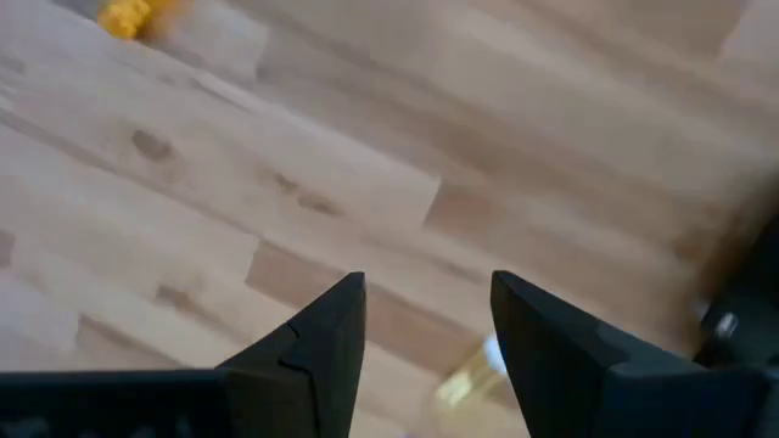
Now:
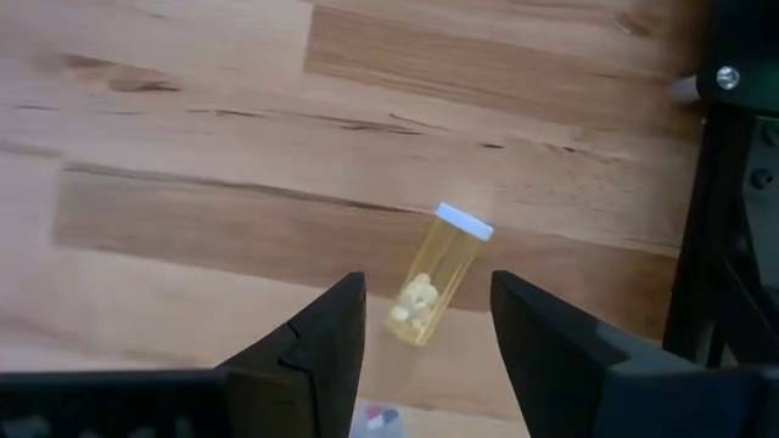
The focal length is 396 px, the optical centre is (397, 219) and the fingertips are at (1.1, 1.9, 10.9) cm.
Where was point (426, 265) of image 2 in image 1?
[476, 369]
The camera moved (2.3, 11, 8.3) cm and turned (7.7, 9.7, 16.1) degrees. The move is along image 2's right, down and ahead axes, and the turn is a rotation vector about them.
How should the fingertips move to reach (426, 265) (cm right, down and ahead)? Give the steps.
Same point in image 1: (476, 369)
Lens distortion: small
With the camera's turn undone = (476, 369) rotated by (-7.7, -9.7, -16.1) degrees = (458, 408)
Parallax in y = 408 - 265 = 143 px
Pixels from centre = 408 - 219 = 189 px
Depth = (focal length × move down - pixels from centre × move ahead) / parallax = (396 × 11 - 189 × 8.3) / 143 = (4356 - 1568.7) / 143 = 2787.3 / 143 = 19.5 cm
Right of the camera = (x - centre x) × depth / focal length = (426 - 397) × 19.5 / 396 = 1.4 cm
Down from the camera = (y - centre y) × depth / focal length = (265 - 219) × 19.5 / 396 = 2.3 cm
From the fingertips = (right, down, depth) - fingertips = (1.4, 2.3, 19.5) - (1.1, 1.9, 10.9) = (0.3, 0.4, 8.6) cm
Between the fingers? no
